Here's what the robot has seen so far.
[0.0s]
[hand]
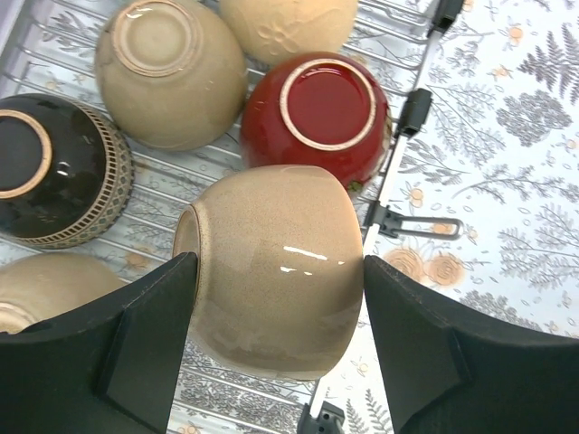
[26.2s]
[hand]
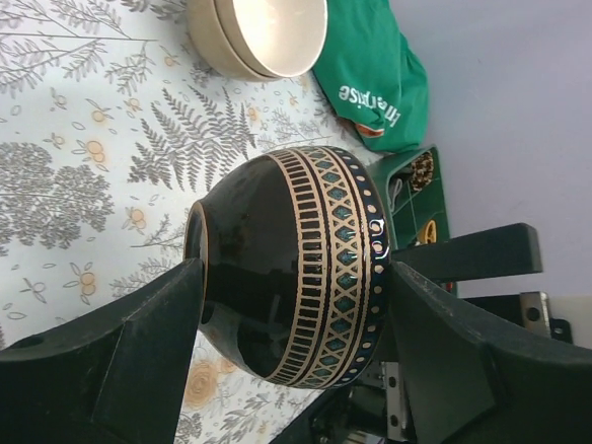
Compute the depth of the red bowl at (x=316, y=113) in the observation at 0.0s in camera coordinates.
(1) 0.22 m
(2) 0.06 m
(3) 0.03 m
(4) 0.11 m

(1)

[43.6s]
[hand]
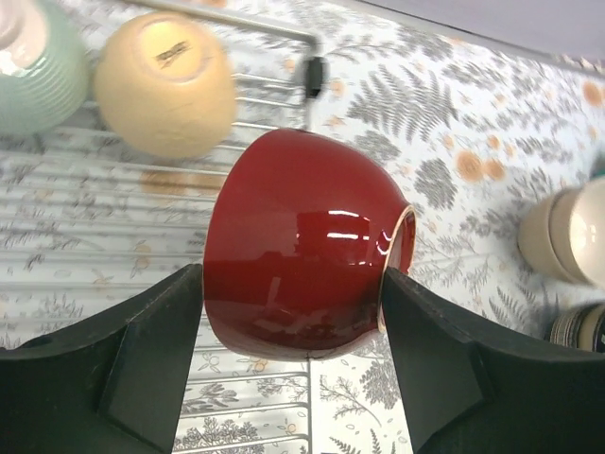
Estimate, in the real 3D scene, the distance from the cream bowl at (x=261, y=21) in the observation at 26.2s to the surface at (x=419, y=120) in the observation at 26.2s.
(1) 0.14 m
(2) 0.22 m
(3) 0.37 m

(3)

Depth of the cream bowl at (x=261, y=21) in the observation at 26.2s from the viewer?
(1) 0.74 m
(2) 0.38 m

(2)

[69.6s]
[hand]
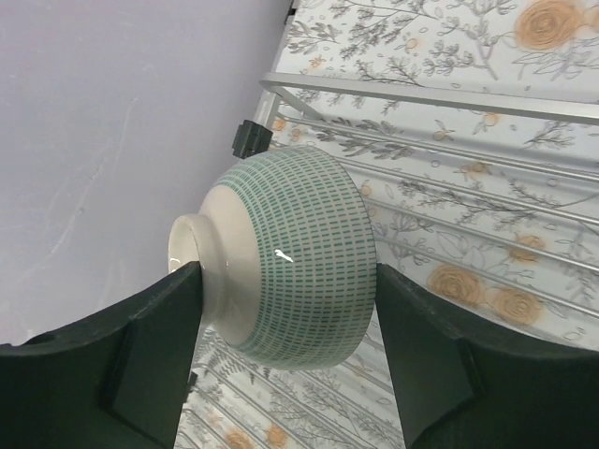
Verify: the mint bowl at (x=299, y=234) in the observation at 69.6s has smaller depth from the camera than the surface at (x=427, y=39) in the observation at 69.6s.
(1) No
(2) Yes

(2)

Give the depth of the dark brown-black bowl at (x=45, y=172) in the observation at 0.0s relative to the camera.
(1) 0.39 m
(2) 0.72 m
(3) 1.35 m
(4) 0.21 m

(4)

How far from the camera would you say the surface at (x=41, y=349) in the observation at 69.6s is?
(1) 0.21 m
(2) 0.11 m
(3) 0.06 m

(3)

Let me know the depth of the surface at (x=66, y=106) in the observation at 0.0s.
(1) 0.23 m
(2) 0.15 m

(1)

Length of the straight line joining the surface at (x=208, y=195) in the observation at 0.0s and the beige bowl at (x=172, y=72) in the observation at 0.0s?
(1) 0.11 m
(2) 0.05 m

(1)

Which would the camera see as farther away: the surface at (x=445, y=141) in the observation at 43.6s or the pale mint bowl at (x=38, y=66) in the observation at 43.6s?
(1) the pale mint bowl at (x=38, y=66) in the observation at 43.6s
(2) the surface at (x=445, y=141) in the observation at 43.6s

(2)

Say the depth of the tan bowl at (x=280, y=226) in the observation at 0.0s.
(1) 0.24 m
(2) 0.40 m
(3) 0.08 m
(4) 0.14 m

(4)

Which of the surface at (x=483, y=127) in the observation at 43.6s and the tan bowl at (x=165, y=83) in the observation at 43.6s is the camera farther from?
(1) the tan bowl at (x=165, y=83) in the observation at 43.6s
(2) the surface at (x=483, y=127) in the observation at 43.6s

(2)

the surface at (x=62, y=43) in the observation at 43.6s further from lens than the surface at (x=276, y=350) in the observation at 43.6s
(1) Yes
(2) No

(1)

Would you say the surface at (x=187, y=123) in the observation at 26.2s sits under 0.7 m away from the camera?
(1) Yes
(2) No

(1)

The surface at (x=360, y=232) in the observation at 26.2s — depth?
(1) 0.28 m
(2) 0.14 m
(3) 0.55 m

(2)

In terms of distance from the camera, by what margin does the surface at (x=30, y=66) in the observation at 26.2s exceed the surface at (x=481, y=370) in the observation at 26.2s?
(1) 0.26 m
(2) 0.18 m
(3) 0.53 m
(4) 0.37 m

(2)

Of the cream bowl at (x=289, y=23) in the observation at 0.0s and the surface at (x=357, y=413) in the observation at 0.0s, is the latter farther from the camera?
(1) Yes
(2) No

(1)

